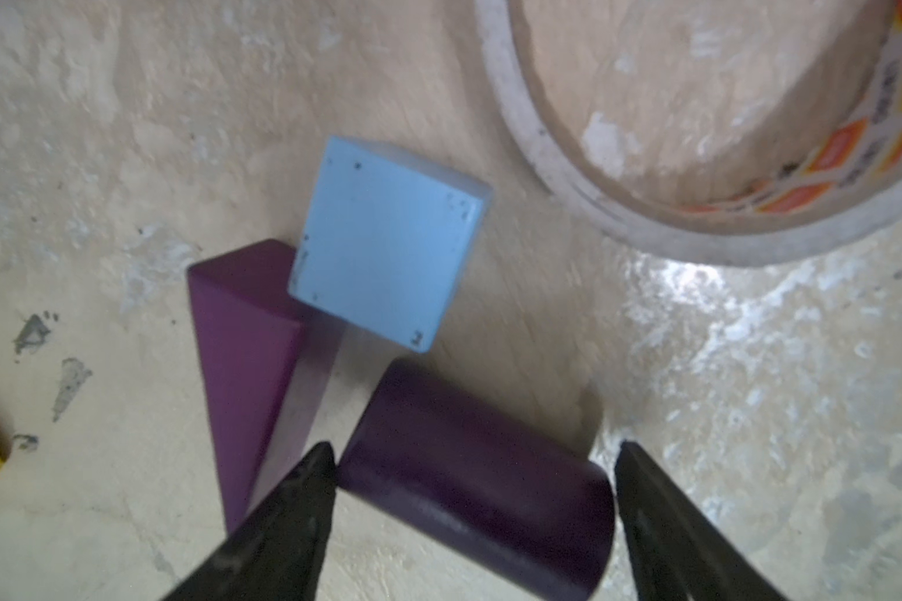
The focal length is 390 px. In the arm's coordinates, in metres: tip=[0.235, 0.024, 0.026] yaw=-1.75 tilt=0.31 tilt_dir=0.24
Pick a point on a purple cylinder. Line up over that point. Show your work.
Purple cylinder: pixel (470, 494)
Where the gripper would land: (479, 473)
Offset right in the picture ≈ -0.001 m
Offset up in the picture ≈ 0.001 m
Picture right, in the arm's axes = (cos(yaw), sin(yaw)) = (cos(-1.75), sin(-1.75)) = (-0.178, -0.984)
Picture up, in the arm's axes = (-sin(yaw), cos(yaw)) = (0.984, -0.178)
Move = offset right × picture right + offset up × picture up = -0.001 × (-0.178, -0.984) + 0.001 × (0.984, -0.178) = (0.001, 0.001) m
Target = tip + move = (0.235, 0.024) + (0.001, 0.001) = (0.236, 0.025) m
Length of the move = √(0.001² + 0.001²) = 0.001 m
Lined up before moving (within 0.02 m)? 0.001 < 0.02, so yes
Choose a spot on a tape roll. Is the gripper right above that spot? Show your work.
Tape roll: pixel (505, 84)
Where the gripper would land: (479, 473)
Offset right in the picture ≈ 0.006 m
Offset up in the picture ≈ 0.081 m
Picture right, in the arm's axes = (cos(yaw), sin(yaw)) = (cos(-1.75), sin(-1.75)) = (-0.178, -0.984)
Picture up, in the arm's axes = (-sin(yaw), cos(yaw)) = (0.984, -0.178)
Move = offset right × picture right + offset up × picture up = 0.006 × (-0.178, -0.984) + 0.081 × (0.984, -0.178) = (0.079, -0.020) m
Target = tip + move = (0.235, 0.024) + (0.079, -0.020) = (0.314, 0.004) m
Length of the move = √(0.079² + (-0.020)²) = 0.081 m
Lined up (within 0.02 m)? 0.081 ≥ 0.02, so no
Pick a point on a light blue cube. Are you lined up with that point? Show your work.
Light blue cube: pixel (391, 241)
Where the gripper would land: (479, 473)
Offset right in the picture ≈ -0.015 m
Offset up in the picture ≈ 0.055 m
Picture right, in the arm's axes = (cos(yaw), sin(yaw)) = (cos(-1.75), sin(-1.75)) = (-0.178, -0.984)
Picture up, in the arm's axes = (-sin(yaw), cos(yaw)) = (0.984, -0.178)
Move = offset right × picture right + offset up × picture up = -0.015 × (-0.178, -0.984) + 0.055 × (0.984, -0.178) = (0.057, 0.005) m
Target = tip + move = (0.235, 0.024) + (0.057, 0.005) = (0.292, 0.029) m
Length of the move = √(0.057² + 0.005²) = 0.057 m
Lined up (within 0.02 m)? 0.057 ≥ 0.02, so no
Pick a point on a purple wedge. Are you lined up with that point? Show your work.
Purple wedge: pixel (246, 354)
Where the gripper would land: (479, 473)
Offset right in the picture ≈ -0.046 m
Offset up in the picture ≈ 0.032 m
Picture right, in the arm's axes = (cos(yaw), sin(yaw)) = (cos(-1.75), sin(-1.75)) = (-0.178, -0.984)
Picture up, in the arm's axes = (-sin(yaw), cos(yaw)) = (0.984, -0.178)
Move = offset right × picture right + offset up × picture up = -0.046 × (-0.178, -0.984) + 0.032 × (0.984, -0.178) = (0.040, 0.040) m
Target = tip + move = (0.235, 0.024) + (0.040, 0.040) = (0.275, 0.064) m
Length of the move = √(0.040² + 0.040²) = 0.057 m
Lined up (within 0.02 m)? 0.057 ≥ 0.02, so no
